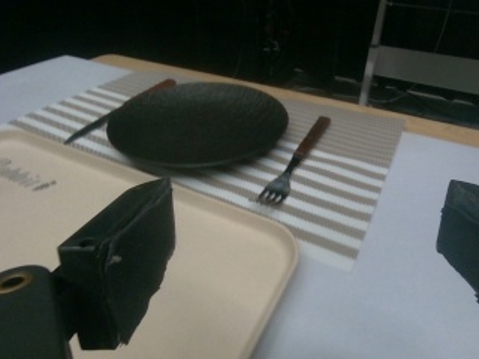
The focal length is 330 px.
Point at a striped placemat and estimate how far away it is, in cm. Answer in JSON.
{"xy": [339, 198], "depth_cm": 31.1}
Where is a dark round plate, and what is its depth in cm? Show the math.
Pixel: (198, 124)
Opposite edges: (108, 124), (286, 124)
Apparent size = 286 - 108 = 178 px
Real size ≈ 20.2 cm
Distance = focal length · real size / apparent size = 330 · 20.2 / 178 = 37.4 cm
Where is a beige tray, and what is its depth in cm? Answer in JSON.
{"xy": [24, 202], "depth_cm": 29.0}
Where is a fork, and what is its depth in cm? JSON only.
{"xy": [297, 160], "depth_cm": 35.4}
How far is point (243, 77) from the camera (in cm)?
170.9
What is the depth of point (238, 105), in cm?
43.6
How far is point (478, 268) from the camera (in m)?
0.079
